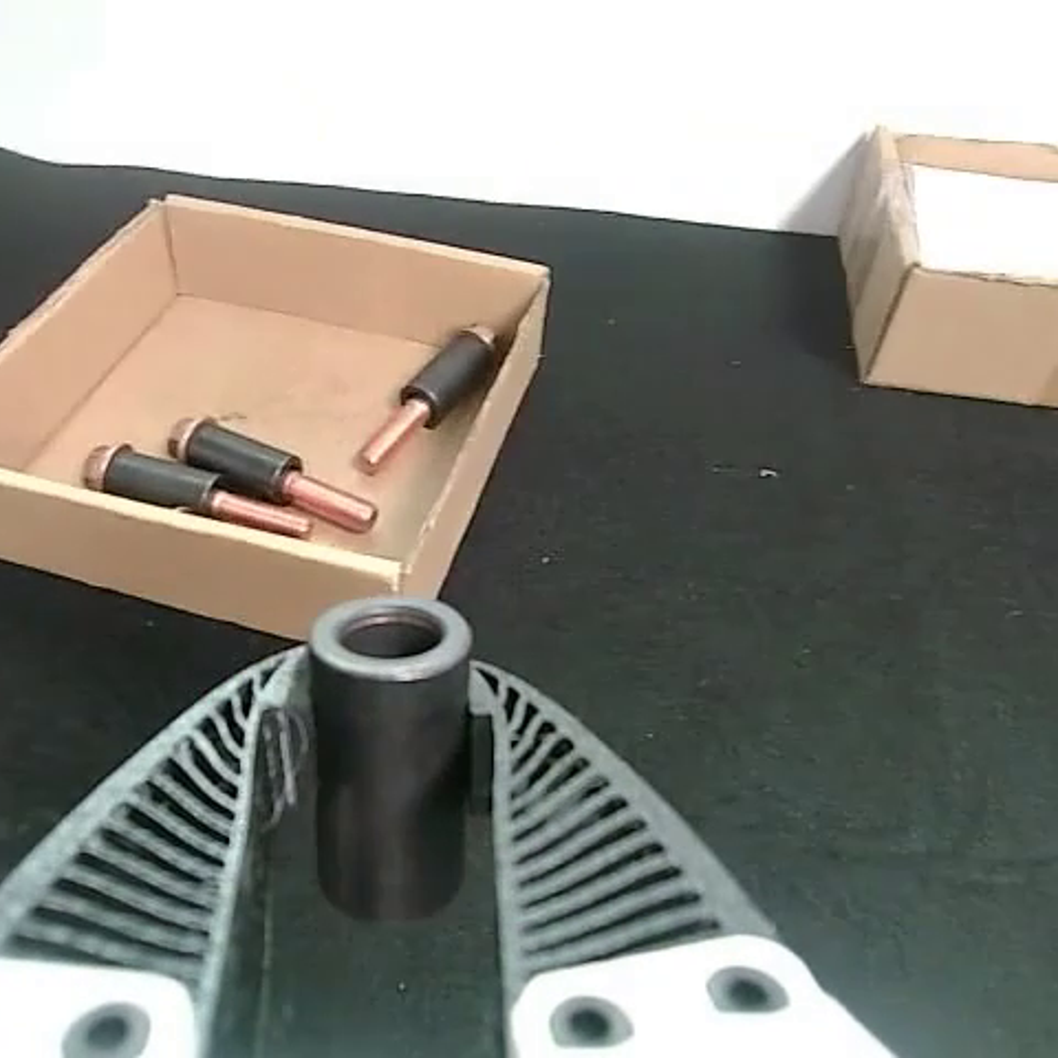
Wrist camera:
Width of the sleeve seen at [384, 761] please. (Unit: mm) ~18 mm
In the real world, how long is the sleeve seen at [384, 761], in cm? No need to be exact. ~4 cm
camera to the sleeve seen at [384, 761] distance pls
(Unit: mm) ~118 mm
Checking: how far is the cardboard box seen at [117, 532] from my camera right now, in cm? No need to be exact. ~29 cm
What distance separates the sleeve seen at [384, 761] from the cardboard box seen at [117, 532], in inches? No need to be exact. ~7 in
